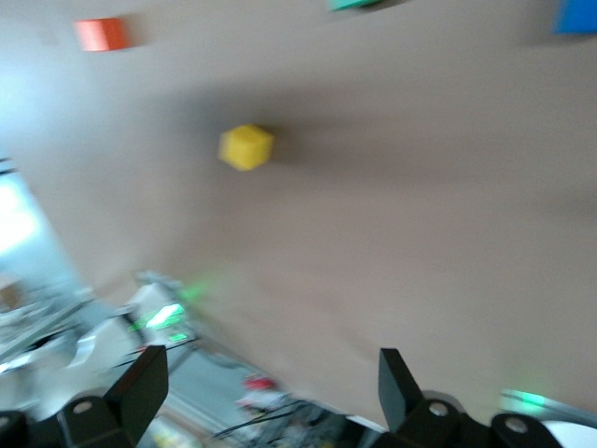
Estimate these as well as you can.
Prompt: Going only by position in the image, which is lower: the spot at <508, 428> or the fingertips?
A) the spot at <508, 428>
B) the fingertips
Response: A

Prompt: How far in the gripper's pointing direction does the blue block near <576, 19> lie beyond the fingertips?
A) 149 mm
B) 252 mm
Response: A

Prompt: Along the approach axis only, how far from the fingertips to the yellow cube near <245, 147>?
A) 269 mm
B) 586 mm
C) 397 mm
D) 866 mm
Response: C

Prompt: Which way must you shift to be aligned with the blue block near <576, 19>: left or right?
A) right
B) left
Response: A

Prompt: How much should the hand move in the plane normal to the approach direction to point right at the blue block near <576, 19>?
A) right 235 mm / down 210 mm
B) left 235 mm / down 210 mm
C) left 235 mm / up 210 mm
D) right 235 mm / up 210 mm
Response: D

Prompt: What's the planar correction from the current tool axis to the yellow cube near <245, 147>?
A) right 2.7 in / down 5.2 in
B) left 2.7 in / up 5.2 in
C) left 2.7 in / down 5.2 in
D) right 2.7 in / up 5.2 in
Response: B

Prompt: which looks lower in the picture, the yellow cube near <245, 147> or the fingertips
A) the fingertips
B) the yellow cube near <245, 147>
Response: A

